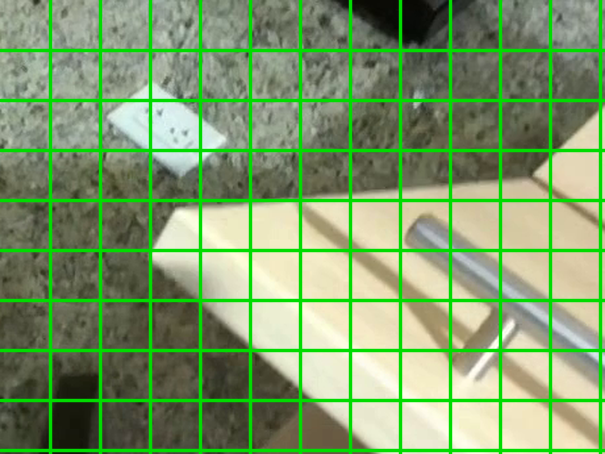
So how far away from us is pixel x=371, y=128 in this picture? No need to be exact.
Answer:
41 inches
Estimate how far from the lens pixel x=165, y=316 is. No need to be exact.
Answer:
35 inches
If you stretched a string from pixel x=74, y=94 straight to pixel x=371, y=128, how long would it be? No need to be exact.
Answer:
12 inches
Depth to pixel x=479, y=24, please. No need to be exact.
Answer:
44 inches
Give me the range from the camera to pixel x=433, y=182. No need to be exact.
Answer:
39 inches
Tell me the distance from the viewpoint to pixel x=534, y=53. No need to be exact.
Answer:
44 inches
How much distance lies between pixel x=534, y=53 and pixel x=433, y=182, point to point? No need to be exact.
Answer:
8 inches
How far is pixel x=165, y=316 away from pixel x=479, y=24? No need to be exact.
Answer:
20 inches
